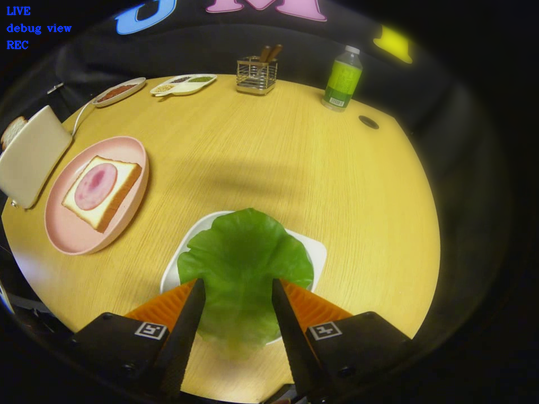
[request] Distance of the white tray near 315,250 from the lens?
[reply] About 18.6 centimetres
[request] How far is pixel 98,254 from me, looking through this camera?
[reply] About 14.5 centimetres
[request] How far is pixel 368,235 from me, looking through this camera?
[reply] About 21.0 centimetres
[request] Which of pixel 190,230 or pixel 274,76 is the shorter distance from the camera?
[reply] Pixel 190,230
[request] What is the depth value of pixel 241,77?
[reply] About 32.5 centimetres
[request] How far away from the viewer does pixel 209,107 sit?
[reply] About 31.4 centimetres
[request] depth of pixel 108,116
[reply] About 28.9 centimetres
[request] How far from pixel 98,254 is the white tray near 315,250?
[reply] About 26.1 centimetres
